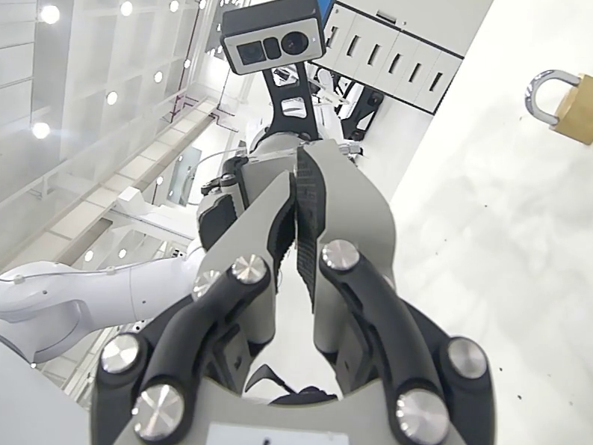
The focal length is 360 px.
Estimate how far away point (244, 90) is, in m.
5.993
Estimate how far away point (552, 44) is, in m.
0.328
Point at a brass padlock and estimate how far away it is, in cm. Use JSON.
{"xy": [582, 113], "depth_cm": 24.4}
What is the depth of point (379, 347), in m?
0.071
